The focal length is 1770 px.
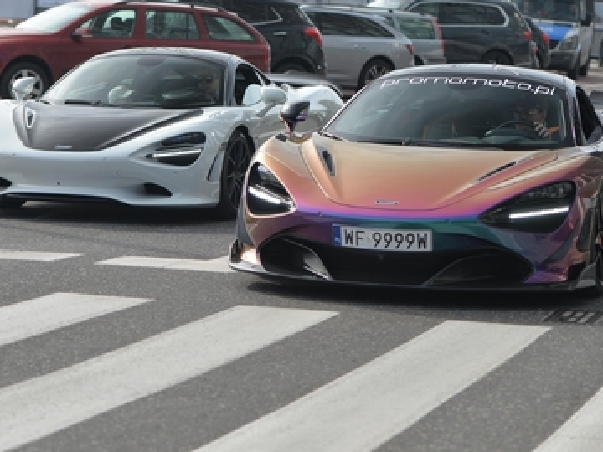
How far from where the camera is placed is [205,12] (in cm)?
2526

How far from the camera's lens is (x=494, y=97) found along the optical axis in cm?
1054

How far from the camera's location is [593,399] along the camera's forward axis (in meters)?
6.88

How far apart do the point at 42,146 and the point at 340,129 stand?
3.02 m

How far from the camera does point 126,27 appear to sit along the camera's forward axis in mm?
24613

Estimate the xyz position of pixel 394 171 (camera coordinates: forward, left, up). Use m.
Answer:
(9.44, -0.50, 0.29)

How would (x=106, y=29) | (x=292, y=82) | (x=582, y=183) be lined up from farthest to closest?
(x=106, y=29)
(x=292, y=82)
(x=582, y=183)

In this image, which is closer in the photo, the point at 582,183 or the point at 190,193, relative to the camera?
the point at 582,183

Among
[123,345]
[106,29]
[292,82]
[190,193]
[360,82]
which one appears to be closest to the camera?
[123,345]

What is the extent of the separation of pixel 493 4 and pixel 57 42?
53.7 feet

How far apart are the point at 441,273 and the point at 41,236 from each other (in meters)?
3.70

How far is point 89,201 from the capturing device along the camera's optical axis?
12.6 metres

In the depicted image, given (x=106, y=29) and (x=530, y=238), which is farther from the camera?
(x=106, y=29)

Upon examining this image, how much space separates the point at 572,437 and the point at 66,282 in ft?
13.5

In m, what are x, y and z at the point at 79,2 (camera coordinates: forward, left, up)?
(25.23, 3.15, 3.18)

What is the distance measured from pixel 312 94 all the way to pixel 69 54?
9.04 m

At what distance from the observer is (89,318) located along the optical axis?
330 inches

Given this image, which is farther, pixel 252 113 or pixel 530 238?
pixel 252 113

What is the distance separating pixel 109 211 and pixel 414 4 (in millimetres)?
25754

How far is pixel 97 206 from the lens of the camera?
551 inches

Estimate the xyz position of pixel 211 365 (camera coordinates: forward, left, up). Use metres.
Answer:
(7.31, 0.37, -0.58)

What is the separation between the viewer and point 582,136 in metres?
10.3

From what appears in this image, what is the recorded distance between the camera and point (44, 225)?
12.5 meters
